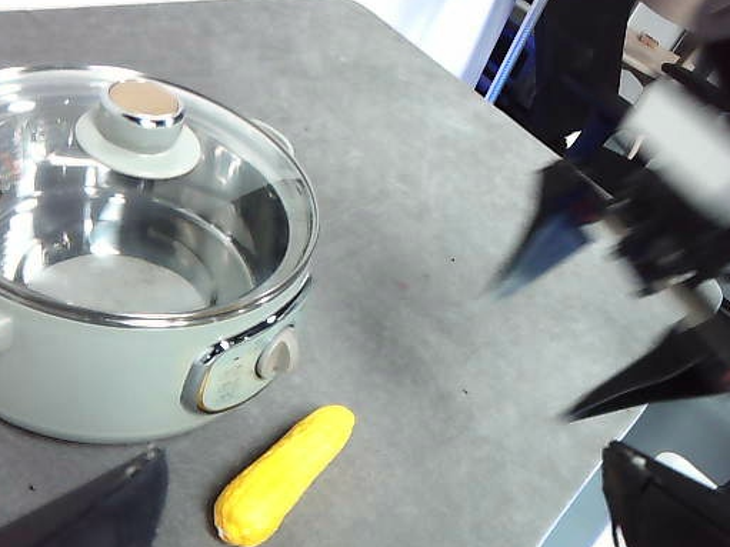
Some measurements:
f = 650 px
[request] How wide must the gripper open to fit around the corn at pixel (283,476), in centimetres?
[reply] 3.7 cm
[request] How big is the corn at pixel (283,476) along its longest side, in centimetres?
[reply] 12.9 cm
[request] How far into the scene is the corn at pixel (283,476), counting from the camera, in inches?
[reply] 16.9 in
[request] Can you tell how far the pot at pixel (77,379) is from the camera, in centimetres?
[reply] 35.9 cm
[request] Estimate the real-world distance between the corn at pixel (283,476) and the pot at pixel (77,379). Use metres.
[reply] 0.142 m
